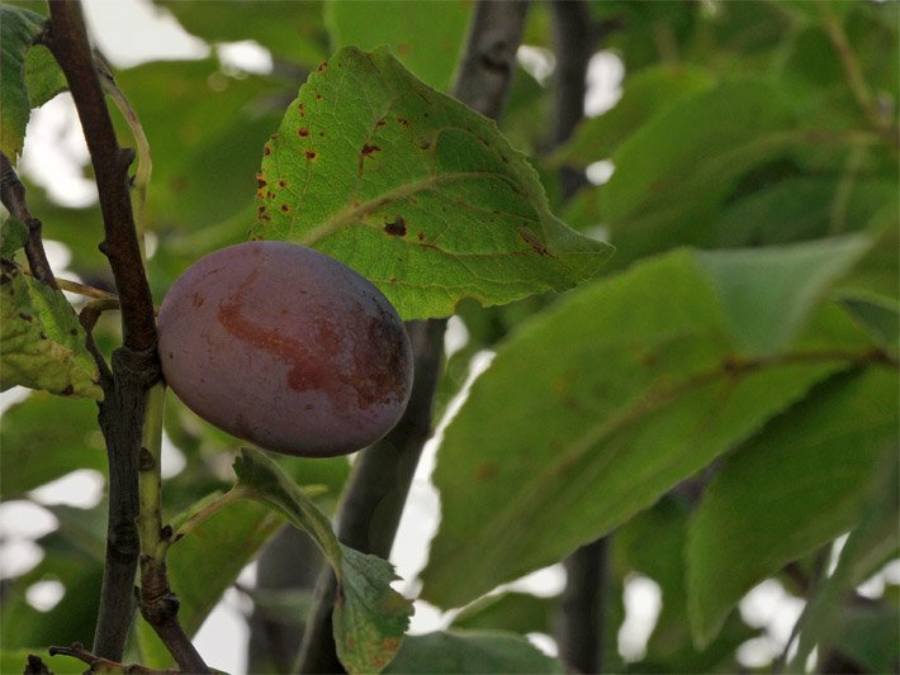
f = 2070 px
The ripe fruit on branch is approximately 1 inch in width.
